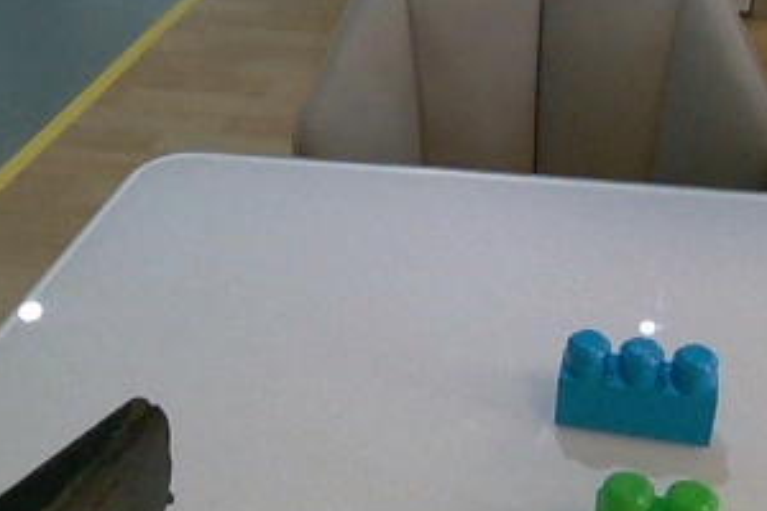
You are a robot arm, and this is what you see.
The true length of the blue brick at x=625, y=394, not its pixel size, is nine centimetres.
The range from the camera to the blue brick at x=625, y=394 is sixty centimetres.
